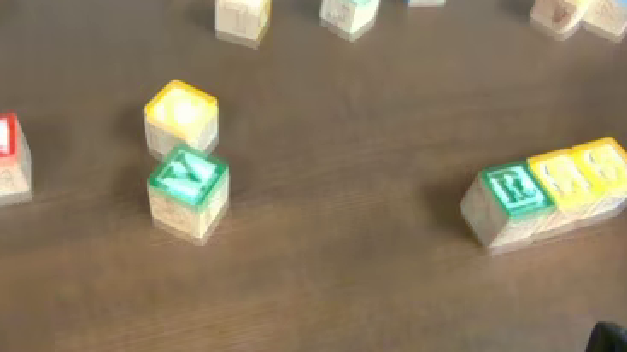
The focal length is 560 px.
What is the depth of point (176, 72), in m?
0.362
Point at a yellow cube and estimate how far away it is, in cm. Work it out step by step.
Pixel: (605, 163)
Opposite edges: (602, 138), (621, 209)
Span in the image = √((621 − 602)² + (209 − 138)²) = 73 px
True span ≈ 4.1 cm
Distance from the camera = focal length × true span ÷ span in the image = 560 × 4.1 ÷ 73 = 31.5 cm
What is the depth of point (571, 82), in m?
0.390
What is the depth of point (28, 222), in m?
0.284
